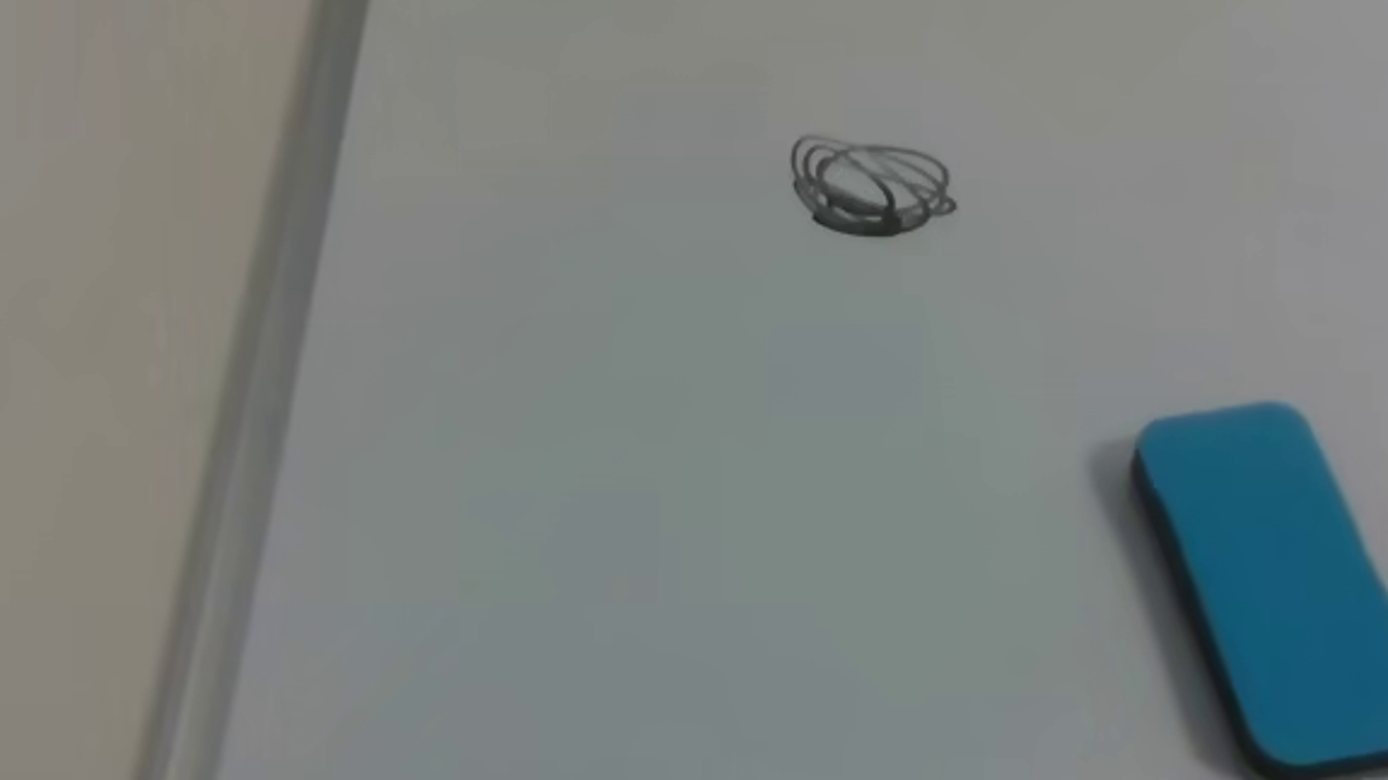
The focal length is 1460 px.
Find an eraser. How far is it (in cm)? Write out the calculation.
Position in the image: (1290, 590)
Endpoints: (1192, 627), (1370, 557)
Size in pixels = sqrt((1370 - 1192)^2 + (627 - 557)^2) = 191 px
True size ≈ 5.9 cm
Depth = focal length * true size / size in pixels = 1460 * 5.9 / 191 = 45.1 cm
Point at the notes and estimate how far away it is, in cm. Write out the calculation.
Position in the image: (872, 182)
Endpoints: (794, 179), (954, 202)
Size in pixels = sqrt((954 - 794)^2 + (202 - 179)^2) = 162 px
True size ≈ 6.4 cm
Depth = focal length * true size / size in pixels = 1460 * 6.4 / 162 = 57.7 cm
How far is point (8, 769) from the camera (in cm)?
44.6
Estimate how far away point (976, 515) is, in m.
0.499
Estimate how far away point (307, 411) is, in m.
0.537
